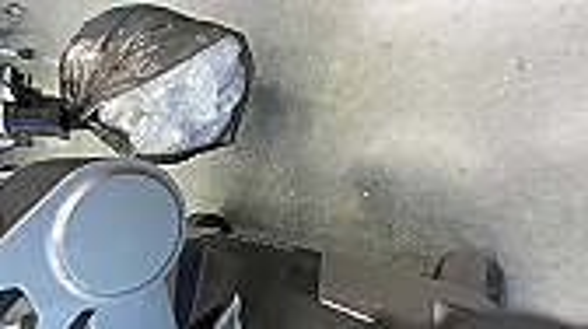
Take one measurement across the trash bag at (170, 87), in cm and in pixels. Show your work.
True size ≈ 29.2 cm
Opposite edges: (63, 61), (242, 106)
Size in pixels = √((242 − 63)² + (106 − 61)²) = 185 px
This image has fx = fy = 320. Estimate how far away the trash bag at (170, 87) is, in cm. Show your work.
Depth = focal length × true size / size in pixels = 320 × 29.2 / 185 = 50.5 cm
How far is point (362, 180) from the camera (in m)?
0.592
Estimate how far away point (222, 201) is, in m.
0.832
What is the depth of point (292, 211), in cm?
69.1
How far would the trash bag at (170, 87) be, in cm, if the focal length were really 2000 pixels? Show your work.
Depth = focal length × true size / size in pixels = 2000 × 29.2 / 185 = 315.7 cm
